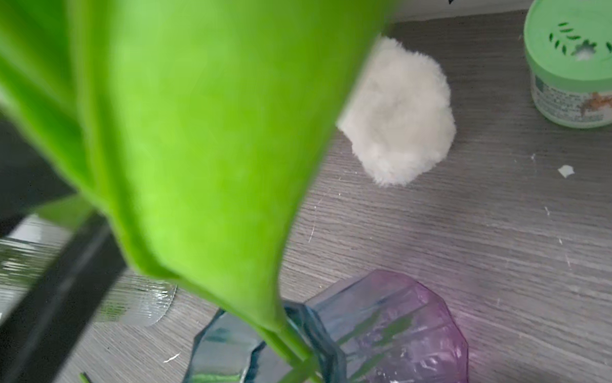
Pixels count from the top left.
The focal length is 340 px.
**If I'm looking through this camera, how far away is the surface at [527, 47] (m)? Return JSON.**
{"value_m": 0.177}

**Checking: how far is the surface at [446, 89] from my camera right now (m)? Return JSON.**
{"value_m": 0.188}

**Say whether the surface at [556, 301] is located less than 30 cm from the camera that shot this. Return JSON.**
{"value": true}

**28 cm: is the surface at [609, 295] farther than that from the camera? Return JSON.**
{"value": false}

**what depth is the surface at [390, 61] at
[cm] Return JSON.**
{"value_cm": 19.2}

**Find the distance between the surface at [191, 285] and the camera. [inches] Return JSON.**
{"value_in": 2.6}

